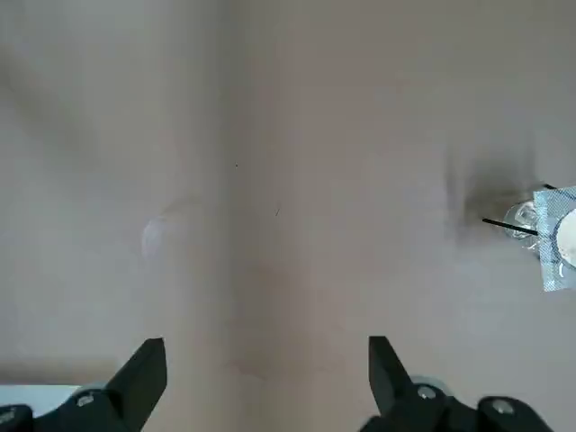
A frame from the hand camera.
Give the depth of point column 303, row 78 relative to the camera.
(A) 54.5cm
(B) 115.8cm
A
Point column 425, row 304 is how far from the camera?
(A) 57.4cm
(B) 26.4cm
A
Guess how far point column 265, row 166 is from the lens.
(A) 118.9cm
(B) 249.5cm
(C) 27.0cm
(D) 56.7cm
D
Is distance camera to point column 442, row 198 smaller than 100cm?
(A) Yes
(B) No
A
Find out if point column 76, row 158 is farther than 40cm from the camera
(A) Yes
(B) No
A
